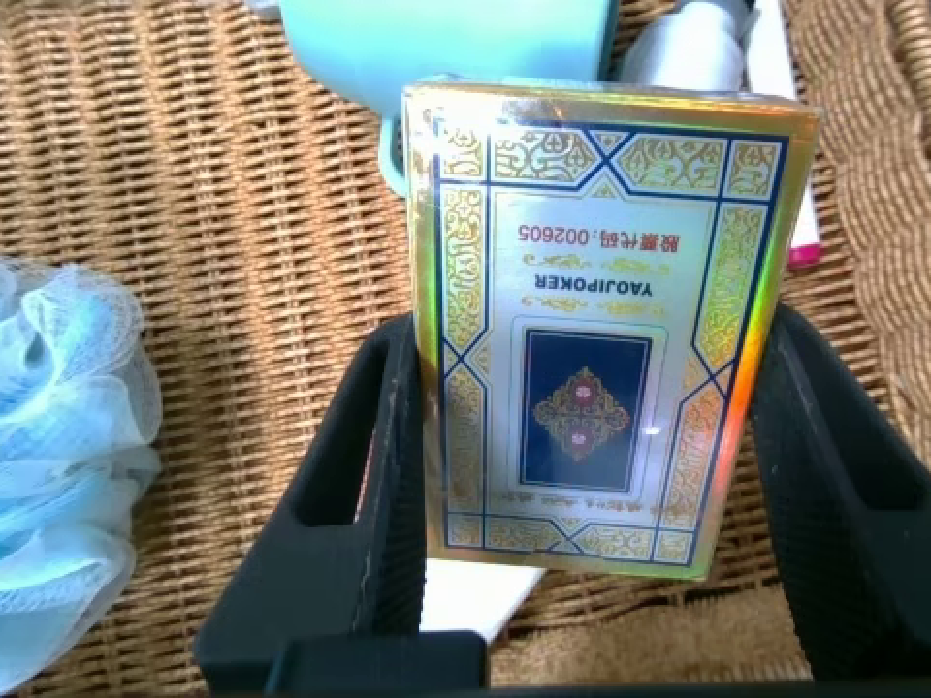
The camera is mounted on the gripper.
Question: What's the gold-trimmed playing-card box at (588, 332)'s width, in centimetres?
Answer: 6.1cm

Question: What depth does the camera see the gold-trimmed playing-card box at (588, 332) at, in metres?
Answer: 0.110m

